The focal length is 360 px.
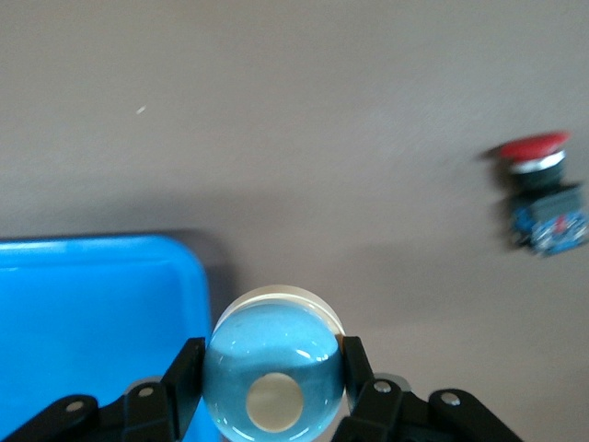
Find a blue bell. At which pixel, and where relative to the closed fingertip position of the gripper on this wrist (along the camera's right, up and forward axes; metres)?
(275, 364), offset (0.003, 0.008, -0.034)

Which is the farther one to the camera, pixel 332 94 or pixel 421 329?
pixel 421 329

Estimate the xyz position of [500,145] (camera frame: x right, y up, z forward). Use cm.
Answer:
(14.8, 5.6, 25.7)

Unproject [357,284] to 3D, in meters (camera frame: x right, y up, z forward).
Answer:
(0.047, -0.048, 0.272)

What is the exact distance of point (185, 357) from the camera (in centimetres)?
13.6

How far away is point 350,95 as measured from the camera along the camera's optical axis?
0.832ft

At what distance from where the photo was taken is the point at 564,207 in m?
0.234

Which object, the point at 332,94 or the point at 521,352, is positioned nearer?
the point at 332,94

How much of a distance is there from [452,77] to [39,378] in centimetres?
38.7

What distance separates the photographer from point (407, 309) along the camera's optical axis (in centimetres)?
27.4

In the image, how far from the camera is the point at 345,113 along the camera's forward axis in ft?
0.837

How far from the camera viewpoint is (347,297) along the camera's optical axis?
27.3 centimetres

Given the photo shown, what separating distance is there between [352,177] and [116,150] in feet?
0.569

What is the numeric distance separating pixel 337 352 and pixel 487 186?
0.620ft

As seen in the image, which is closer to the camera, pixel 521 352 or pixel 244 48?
pixel 244 48

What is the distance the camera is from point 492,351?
0.913 ft

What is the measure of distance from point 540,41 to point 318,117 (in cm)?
16.4

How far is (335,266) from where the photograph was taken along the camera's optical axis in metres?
0.270
